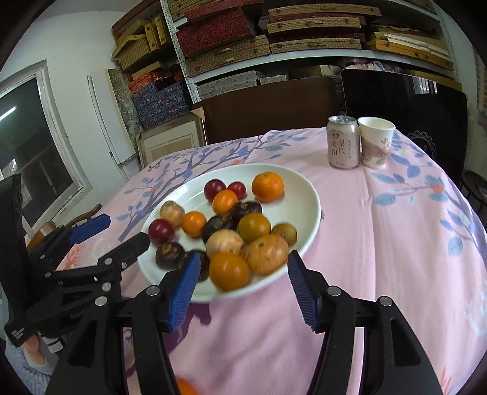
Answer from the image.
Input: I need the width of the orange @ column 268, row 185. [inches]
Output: around 1.8 inches
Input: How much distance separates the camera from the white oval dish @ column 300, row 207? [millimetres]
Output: around 242 millimetres
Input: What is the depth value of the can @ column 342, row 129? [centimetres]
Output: around 26.7 centimetres
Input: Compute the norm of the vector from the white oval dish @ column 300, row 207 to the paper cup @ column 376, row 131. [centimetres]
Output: around 19.1 centimetres
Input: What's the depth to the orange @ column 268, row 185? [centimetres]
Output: around 26.0 centimetres
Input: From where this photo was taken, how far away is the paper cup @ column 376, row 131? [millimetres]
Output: around 234 millimetres
